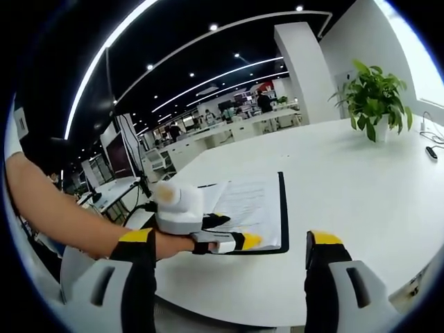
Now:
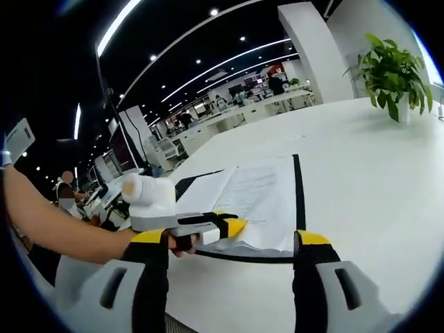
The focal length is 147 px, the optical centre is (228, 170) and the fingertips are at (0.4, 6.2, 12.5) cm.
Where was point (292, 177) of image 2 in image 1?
[277, 191]
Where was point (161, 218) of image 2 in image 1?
[190, 224]
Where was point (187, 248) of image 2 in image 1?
[203, 252]
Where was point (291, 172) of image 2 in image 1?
[277, 187]
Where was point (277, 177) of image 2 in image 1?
[265, 191]
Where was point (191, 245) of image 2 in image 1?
[207, 250]
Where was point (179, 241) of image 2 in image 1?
[197, 244]
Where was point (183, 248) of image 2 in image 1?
[198, 252]
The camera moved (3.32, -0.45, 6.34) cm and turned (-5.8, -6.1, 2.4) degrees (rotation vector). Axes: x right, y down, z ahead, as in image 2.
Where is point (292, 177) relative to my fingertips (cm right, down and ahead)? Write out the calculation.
In image 1: (277, 191)
Lens distortion: small
With the camera's turn undone = (277, 191) rotated by (5.8, 6.1, -2.4) degrees = (295, 174)
Disparity in x = 295 - 292 = 3 px, too small to triangulate
Depth ~ 30.8 cm
Right of the camera ~ 14.4 cm
Down from the camera ~ 1.6 cm
From the fingertips = (right, down, depth) - fingertips = (14.4, 1.6, 30.8) - (0.4, 6.2, 12.5) = (14.0, -4.6, 18.3) cm
Between the fingers? no
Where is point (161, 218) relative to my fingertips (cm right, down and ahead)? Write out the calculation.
In image 1: (190, 224)
Lens distortion: too large to triangulate
Depth ~ 15.8 cm
Right of the camera ~ -8.1 cm
Down from the camera ~ 5.9 cm
From the fingertips = (right, down, depth) - fingertips = (-8.1, 5.9, 15.8) - (0.4, 6.2, 12.5) = (-8.5, -0.3, 3.3) cm
Between the fingers? no
